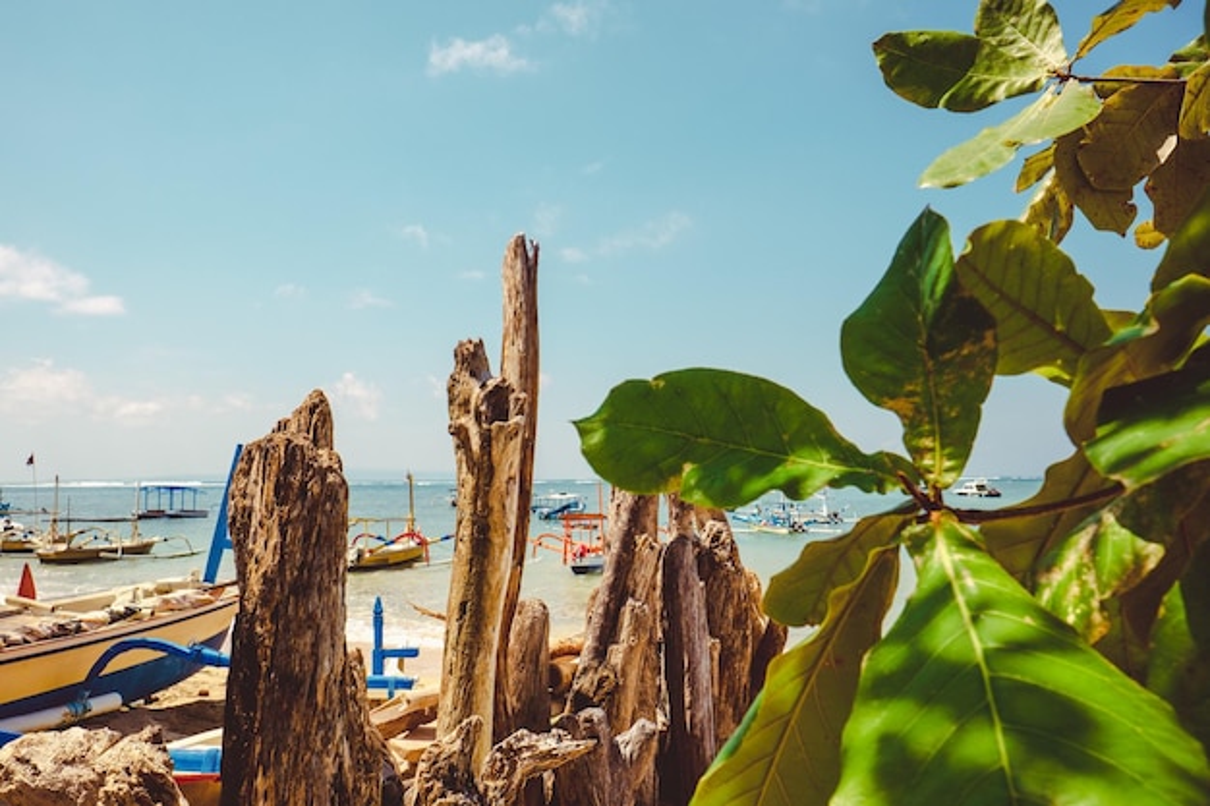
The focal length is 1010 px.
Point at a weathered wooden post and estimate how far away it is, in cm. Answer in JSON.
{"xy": [488, 511], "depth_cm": 268.3}
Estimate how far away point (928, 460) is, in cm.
102.7
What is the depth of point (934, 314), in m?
1.02
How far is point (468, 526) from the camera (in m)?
2.69
